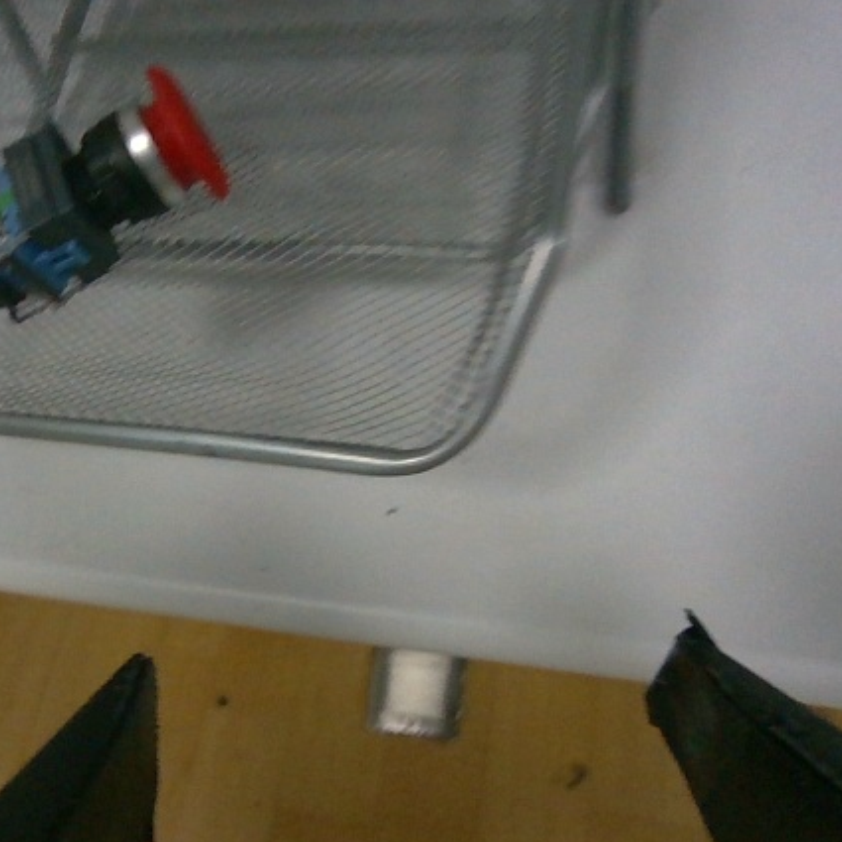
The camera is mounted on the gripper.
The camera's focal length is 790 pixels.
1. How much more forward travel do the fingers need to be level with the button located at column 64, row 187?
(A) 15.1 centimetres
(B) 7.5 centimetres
A
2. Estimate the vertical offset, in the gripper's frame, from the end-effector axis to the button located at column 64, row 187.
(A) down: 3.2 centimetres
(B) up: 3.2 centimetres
B
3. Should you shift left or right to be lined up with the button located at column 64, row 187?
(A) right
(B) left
B
